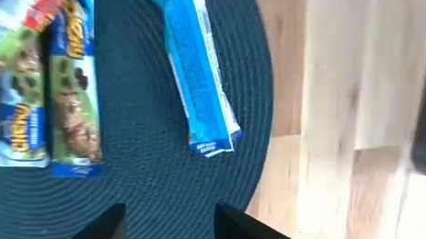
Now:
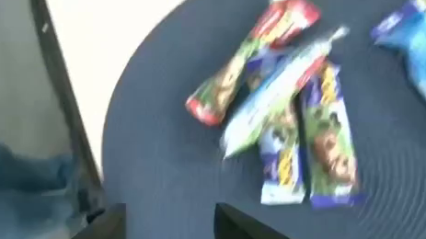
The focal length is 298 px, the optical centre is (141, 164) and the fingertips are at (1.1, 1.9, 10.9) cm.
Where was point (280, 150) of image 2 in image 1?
[17, 103]
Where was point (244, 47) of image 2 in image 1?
out of view
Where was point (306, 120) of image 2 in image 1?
[52, 71]
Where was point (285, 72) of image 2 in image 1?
out of view
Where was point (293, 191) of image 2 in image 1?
[32, 155]
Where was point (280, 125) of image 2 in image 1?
[17, 71]
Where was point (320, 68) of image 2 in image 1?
[65, 6]
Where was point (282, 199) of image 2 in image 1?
[19, 163]
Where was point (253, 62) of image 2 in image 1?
out of view
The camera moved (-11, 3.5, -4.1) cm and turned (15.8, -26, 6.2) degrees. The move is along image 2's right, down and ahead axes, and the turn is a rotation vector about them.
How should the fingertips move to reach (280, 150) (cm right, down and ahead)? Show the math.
In image 1: (17, 103)
Lens distortion: small
Without the rotation = (17, 103) rotated by (-15.8, 26, -6.2) degrees = (159, 194)
Disparity in x = 159 - 280 = -121 px
Pixels from centre = 159 - 141 = 18 px
Depth = (focal length * move right - pixels from centre * move ahead) / disparity = (298 * (-11) - 18 * (-4.1)) / (-121) = (-3278 - (-73.8)) / (-121) = -3204.2 / (-121) = 26.5 cm
Right of the camera = (x - centre x) * depth / focal length = (280 - 141) * 26.5 / 298 = 12.4 cm
Down from the camera = (y - centre y) * depth / focal length = (150 - 164) * 26.5 / 298 = -1.2 cm
Offset = (right, down, depth) - fingertips = (12.4, -1.2, 26.5) - (1.1, 1.9, 10.9) = (11.3, -3.1, 15.6) cm
Between the fingers? no
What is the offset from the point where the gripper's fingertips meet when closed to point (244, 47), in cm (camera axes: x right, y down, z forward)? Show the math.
In image 1: out of view, so can't triangulate
Depth by eye ~ 26.1 cm
Right of the camera = (x - centre x) * depth / focal length = (244 - 141) * 26.1 / 298 = 9.0 cm
Down from the camera = (y - centre y) * depth / focal length = (47 - 164) * 26.1 / 298 = -10.2 cm
Offset = (right, down, depth) - fingertips = (9.0, -10.2, 26.1) - (1.1, 1.9, 10.9) = (7.9, -12.1, 15.2) cm
Between the fingers? no
